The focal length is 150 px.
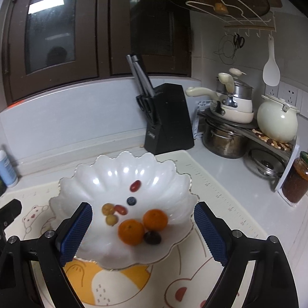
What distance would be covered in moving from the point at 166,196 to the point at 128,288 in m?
0.21

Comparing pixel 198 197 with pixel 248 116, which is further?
pixel 248 116

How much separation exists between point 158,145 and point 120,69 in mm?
309

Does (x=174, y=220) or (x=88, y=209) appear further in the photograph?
(x=174, y=220)

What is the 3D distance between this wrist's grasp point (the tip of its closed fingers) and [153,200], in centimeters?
20.4

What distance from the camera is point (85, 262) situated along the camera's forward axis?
186 millimetres

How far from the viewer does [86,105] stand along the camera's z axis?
1.346 ft

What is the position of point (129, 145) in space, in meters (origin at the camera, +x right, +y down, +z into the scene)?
(-0.090, -0.033, 0.533)

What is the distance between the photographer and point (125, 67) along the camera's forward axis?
0.46 meters

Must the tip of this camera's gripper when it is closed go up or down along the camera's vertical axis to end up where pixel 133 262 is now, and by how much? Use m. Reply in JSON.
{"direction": "down", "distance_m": 0.104}

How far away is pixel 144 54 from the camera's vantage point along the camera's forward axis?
1.543 feet

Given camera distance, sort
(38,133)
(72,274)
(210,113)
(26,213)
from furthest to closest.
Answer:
1. (210,113)
2. (38,133)
3. (26,213)
4. (72,274)

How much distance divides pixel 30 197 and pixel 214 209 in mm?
504

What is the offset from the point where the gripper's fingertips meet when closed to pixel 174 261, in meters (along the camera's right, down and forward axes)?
(0.049, 0.142, 0.078)

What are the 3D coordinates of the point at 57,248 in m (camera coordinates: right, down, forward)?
(-0.052, 0.052, 0.055)

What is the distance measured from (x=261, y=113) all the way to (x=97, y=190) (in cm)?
54.0

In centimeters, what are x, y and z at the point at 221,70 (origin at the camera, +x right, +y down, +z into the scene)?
(30.4, -37.3, 52.2)

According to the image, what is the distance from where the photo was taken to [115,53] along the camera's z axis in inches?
16.41

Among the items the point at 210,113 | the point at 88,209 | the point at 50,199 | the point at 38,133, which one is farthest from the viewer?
the point at 210,113

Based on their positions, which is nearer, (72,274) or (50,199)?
(72,274)

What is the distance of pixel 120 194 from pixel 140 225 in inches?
4.92

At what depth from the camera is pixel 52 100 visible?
34.8 cm

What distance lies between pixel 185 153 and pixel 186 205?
0.872 feet

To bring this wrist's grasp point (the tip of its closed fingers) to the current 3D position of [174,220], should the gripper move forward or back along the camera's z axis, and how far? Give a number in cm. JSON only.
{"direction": "forward", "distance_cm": 13.0}

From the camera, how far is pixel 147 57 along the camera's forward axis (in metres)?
0.48

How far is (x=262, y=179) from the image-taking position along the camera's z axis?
391 mm

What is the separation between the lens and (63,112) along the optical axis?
15.11 inches
